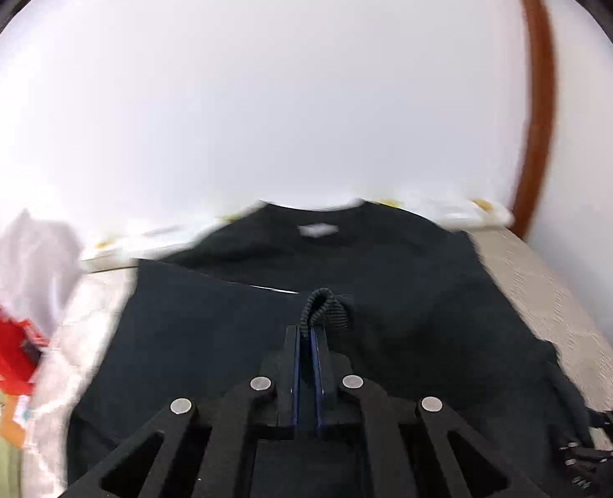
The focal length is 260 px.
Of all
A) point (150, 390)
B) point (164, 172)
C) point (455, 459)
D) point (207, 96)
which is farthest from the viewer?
point (164, 172)

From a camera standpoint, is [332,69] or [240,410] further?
[332,69]

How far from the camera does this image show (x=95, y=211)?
1.049 feet

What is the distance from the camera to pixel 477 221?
421mm

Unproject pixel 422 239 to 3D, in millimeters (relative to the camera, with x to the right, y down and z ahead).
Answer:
(174, -16, 358)

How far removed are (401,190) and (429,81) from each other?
204mm

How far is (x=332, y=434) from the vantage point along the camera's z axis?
5.8 centimetres

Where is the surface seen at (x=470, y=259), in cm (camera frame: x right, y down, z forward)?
(23.9, 1.1, 31.7)

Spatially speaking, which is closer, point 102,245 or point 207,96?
point 207,96

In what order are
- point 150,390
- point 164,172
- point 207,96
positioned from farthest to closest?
point 164,172 → point 207,96 → point 150,390

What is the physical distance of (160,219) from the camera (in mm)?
359

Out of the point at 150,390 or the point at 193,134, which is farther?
the point at 193,134

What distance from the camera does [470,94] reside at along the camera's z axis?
33.5 cm

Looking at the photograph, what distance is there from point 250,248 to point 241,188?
10.1 cm

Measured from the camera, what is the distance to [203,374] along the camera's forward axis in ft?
0.499

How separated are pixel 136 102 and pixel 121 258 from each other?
0.237 metres

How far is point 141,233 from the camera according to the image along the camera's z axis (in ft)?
1.152

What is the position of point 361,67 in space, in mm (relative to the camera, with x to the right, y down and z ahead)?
(81, -266, 299)

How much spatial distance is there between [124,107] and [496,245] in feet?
2.237

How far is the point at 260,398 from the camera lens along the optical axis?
2.50 inches

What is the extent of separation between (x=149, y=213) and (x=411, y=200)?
1.439 feet

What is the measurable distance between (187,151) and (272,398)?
1.150 ft

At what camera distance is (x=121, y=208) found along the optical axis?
332mm
